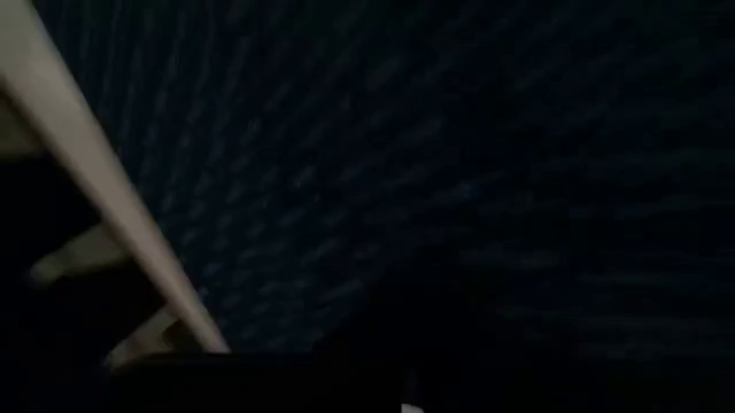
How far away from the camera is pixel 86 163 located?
207mm

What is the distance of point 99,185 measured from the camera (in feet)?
0.681

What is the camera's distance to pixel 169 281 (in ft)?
0.679

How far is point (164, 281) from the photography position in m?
0.209
